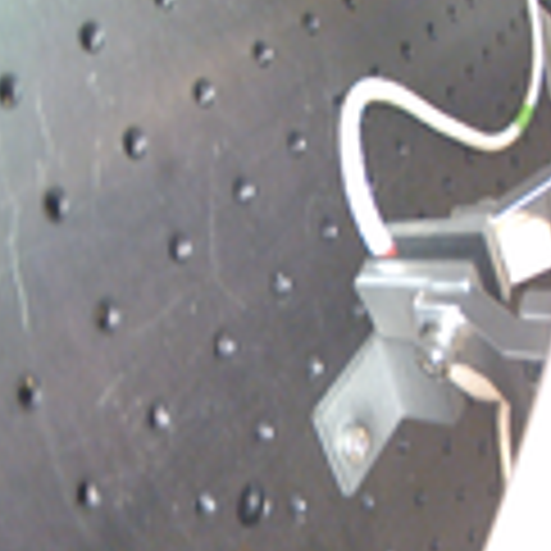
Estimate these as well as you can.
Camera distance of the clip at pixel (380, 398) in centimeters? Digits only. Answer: 17
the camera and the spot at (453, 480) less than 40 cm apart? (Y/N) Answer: Y.
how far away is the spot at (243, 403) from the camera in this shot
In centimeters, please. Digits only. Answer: 14
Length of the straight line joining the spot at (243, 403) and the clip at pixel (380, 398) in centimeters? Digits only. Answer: 6
